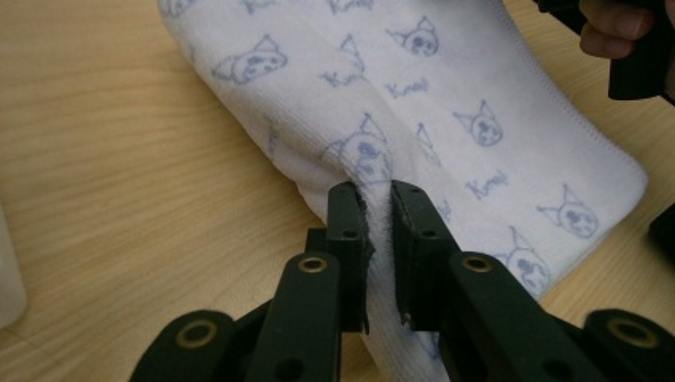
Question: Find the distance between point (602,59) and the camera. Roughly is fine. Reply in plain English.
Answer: In camera coordinates, point (602,59) has a depth of 12 inches.

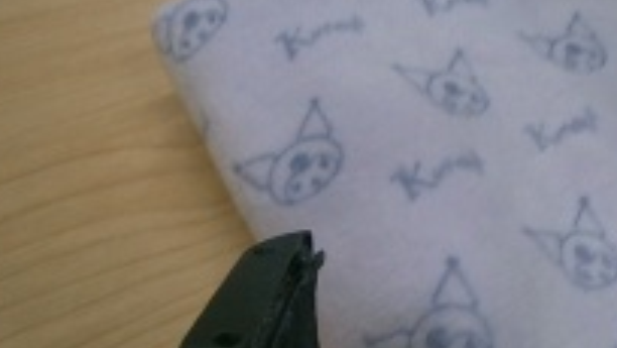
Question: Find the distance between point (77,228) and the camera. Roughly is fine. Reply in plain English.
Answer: In camera coordinates, point (77,228) has a depth of 8 inches.

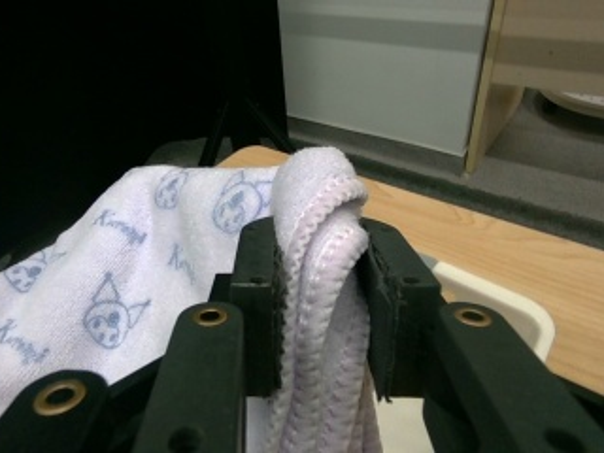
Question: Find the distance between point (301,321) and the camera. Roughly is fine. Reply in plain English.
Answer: In camera coordinates, point (301,321) has a depth of 3 inches.

